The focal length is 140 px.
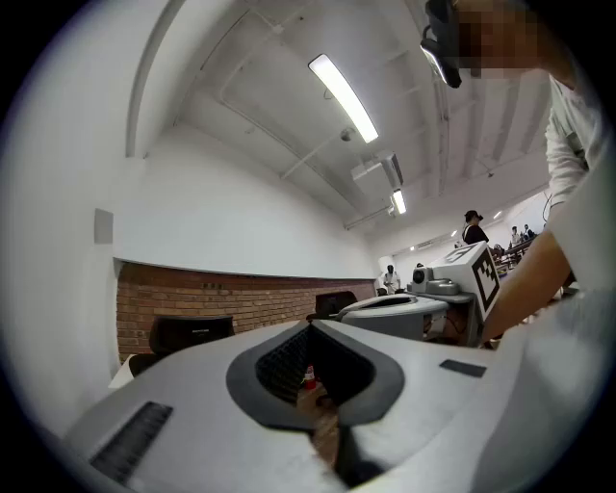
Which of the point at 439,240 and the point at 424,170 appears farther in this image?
the point at 439,240

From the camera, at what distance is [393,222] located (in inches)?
199.42

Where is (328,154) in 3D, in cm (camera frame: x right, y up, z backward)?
(36.0, 179.8, -249.7)

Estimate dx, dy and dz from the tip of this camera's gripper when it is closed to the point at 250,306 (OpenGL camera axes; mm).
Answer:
(-680, -618, -1398)

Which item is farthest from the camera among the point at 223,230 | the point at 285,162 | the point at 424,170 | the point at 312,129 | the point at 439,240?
the point at 439,240

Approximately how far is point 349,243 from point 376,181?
2.015 meters

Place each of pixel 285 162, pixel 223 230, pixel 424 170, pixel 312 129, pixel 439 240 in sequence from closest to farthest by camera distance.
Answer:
1. pixel 223 230
2. pixel 312 129
3. pixel 285 162
4. pixel 424 170
5. pixel 439 240

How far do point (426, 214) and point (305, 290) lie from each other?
513.1 cm

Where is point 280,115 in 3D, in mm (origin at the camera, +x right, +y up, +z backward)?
(-436, 1968, -1678)

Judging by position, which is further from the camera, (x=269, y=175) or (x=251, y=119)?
(x=269, y=175)

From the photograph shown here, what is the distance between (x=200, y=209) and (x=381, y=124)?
316.0 cm

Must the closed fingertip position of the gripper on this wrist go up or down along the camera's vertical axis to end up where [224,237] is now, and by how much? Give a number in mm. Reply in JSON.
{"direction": "up", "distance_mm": 164}

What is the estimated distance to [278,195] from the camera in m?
2.346

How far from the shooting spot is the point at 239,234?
1.584m

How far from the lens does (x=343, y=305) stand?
1.114m

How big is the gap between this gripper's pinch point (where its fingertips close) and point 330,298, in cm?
109.8

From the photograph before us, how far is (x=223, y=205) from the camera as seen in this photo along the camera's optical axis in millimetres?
1507

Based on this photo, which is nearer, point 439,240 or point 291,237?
point 291,237

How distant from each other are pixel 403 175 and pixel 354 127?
2.602 metres

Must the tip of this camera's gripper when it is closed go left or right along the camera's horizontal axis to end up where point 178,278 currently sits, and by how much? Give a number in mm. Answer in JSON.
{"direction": "left", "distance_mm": 1185}

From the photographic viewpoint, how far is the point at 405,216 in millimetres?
4807

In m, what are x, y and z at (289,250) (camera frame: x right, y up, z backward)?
(-0.315, -0.049, -2.174)

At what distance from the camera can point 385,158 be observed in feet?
6.728

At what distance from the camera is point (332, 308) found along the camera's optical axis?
1.123 m

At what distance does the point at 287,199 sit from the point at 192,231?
5.522 feet

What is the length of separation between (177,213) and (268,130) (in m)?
1.611

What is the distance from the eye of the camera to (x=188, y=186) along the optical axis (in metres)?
1.190
